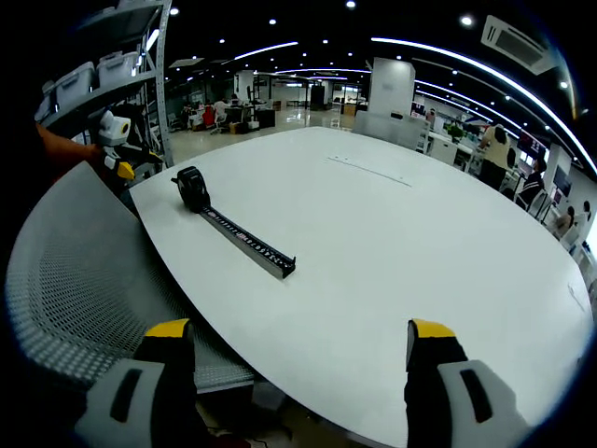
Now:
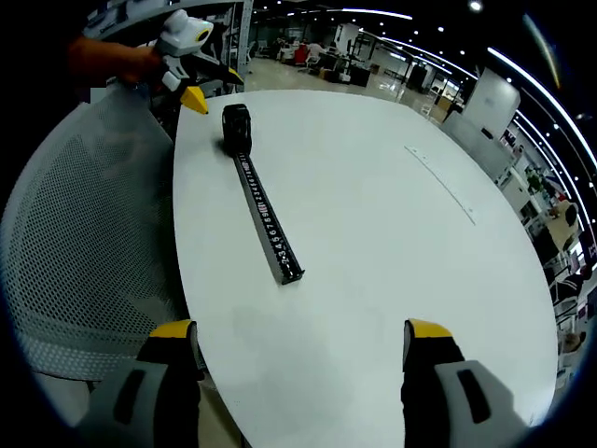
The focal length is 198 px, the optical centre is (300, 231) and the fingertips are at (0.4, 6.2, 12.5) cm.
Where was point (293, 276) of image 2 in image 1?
[288, 268]
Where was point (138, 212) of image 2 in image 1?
[134, 275]
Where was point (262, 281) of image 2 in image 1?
[264, 281]
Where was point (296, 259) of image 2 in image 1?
[284, 255]
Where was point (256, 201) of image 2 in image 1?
[233, 233]
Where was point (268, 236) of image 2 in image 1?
[256, 251]
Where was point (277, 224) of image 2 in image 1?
[258, 240]
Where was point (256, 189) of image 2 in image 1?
[229, 226]
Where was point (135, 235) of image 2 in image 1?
[141, 289]
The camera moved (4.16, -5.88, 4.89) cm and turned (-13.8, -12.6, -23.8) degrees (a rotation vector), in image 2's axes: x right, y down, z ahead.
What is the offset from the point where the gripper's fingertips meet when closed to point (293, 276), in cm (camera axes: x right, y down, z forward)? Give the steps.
Same point in image 1: (288, 268)
Lens distortion: small
Corrected for the turn = (288, 268) rotated by (13.8, 12.6, 23.8) degrees = (327, 222)
Parallax in y = 222 - 276 = -54 px
Pixels from centre = 222 - 231 = -9 px
Depth = (focal length × move down - pixels from centre × move ahead) / parallax = (198 × (-5.88) - (-9) × 4.89) / (-54) = (-1164.24 - (-44.01)) / (-54) = -1120.23 / (-54) = 20.7 cm
Right of the camera = (x - centre x) × depth / focal length = (293 - 300) × 20.7 / 198 = -0.7 cm
Down from the camera = (y - centre y) × depth / focal length = (276 - 231) × 20.7 / 198 = 4.7 cm
From the fingertips = (right, down, depth) - fingertips = (-0.7, 4.7, 20.7) - (0.4, 6.2, 12.5) = (-1.1, -1.5, 8.2) cm
Between the fingers? no
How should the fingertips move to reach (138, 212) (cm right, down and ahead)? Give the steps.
Same point in image 1: (134, 275)
Lens distortion: large, but it mostly cancels out here
Corrected for the turn = (134, 275) rotated by (13.8, 12.6, 23.8) degrees = (201, 172)
Parallax in x = 201 - 138 = 63 px
Pixels from centre = 201 - 300 = -99 px
Depth = (focal length × move right - pixels from centre × move ahead) / parallax = (198 × 4.16 - (-99) × 4.89) / 63 = (823.68 - (-484.11)) / 63 = 1307.79 / 63 = 20.8 cm
Right of the camera ≈ -22.9 cm
Down from the camera ≈ -2.6 cm
From the fingertips = (right, down, depth) - fingertips = (-22.9, -2.6, 20.8) - (0.4, 6.2, 12.5) = (-23.3, -8.8, 8.3) cm
Between the fingers? no
